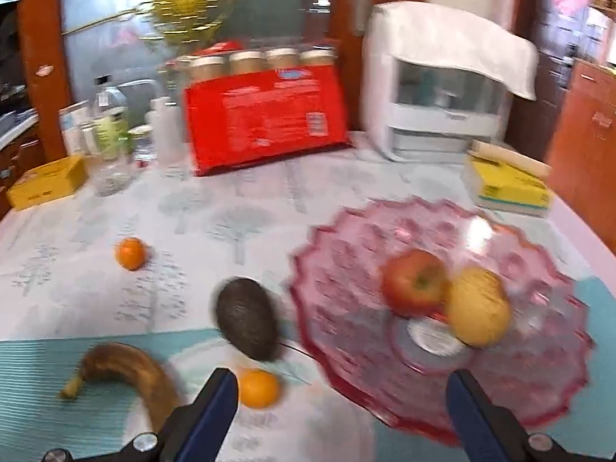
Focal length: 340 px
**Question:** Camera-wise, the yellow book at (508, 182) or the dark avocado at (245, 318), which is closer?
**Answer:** dark avocado

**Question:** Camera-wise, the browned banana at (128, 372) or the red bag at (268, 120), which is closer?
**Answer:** browned banana

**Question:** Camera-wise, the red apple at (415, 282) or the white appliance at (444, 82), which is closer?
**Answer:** red apple

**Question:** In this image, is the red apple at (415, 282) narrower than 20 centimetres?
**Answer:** yes

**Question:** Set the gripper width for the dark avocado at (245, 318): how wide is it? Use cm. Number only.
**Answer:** 5.3

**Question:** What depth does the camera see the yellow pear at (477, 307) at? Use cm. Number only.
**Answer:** 27.6

